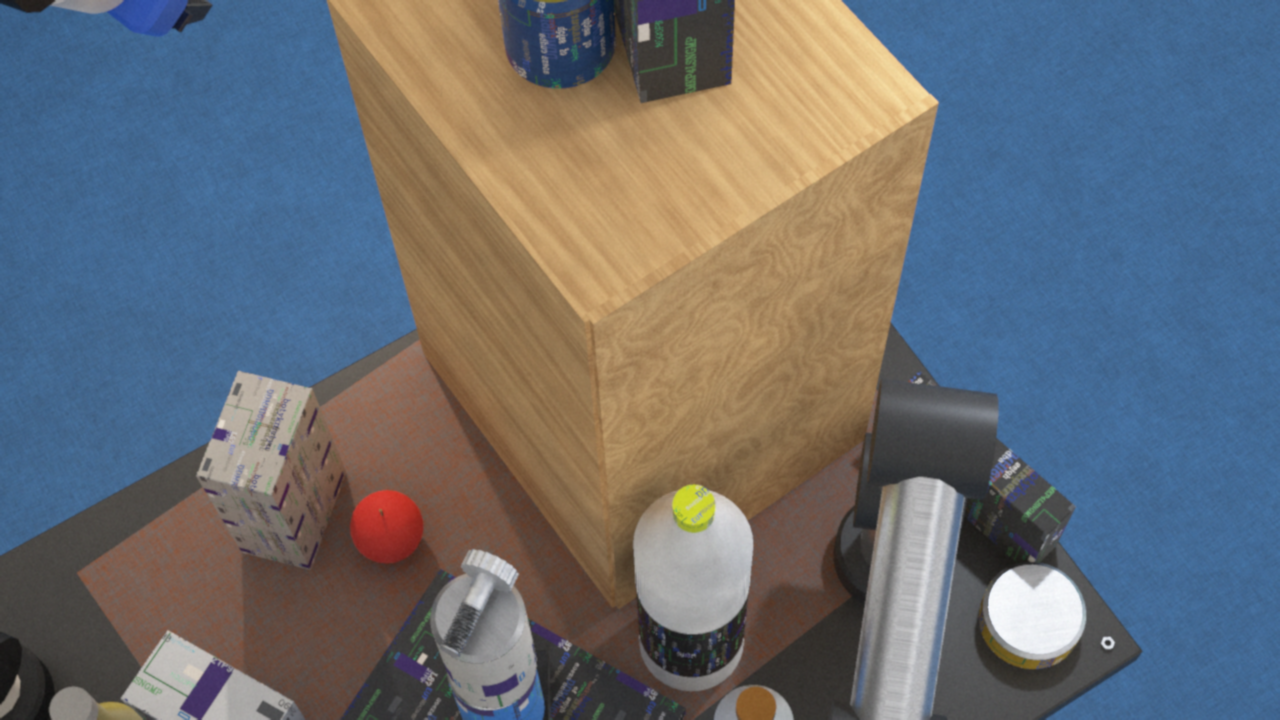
Distance of the bottle near (692, 587) from the lens? Round it.
Estimated at 1.4 m.
Find the real distance, not the image one, between the can near (1032, 615) and the bolt near (477, 596). Round it.
Around 0.5 m, point to point.
what is distance of the point at (147, 165) to the camera
Round it.
Approximately 2.7 m.
What distance separates the bolt near (477, 596) from the camera? Round it.
Roughly 1.3 m from the viewpoint.
